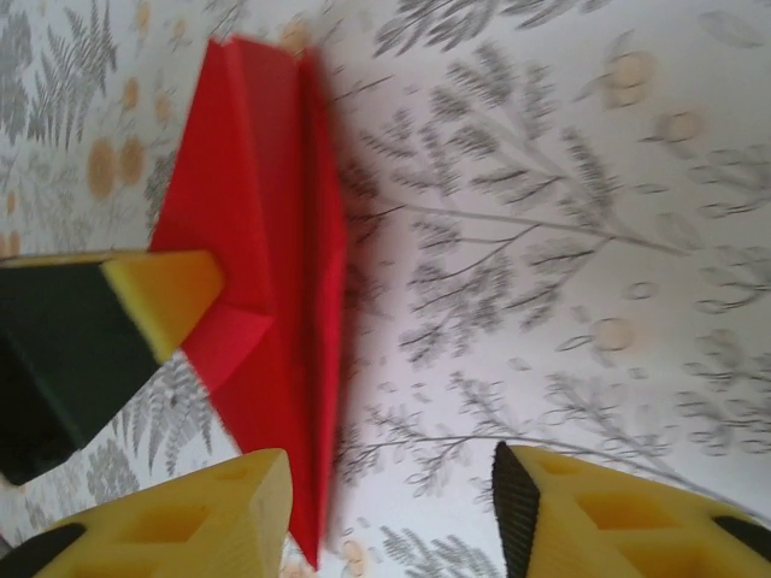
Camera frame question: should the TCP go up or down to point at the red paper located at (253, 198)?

up

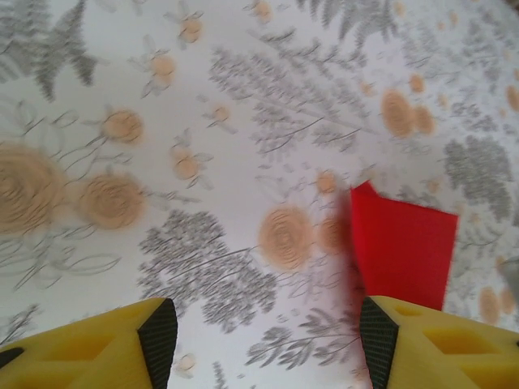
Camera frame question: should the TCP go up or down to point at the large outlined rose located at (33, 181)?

up

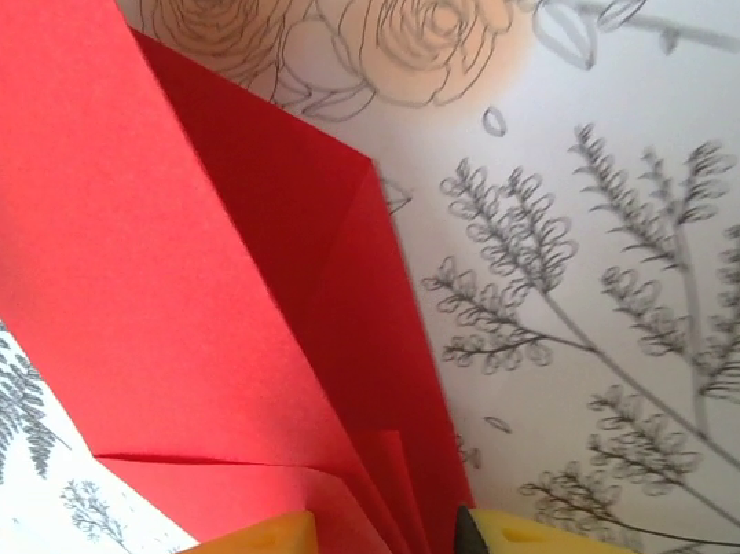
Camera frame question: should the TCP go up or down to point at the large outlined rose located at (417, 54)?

up

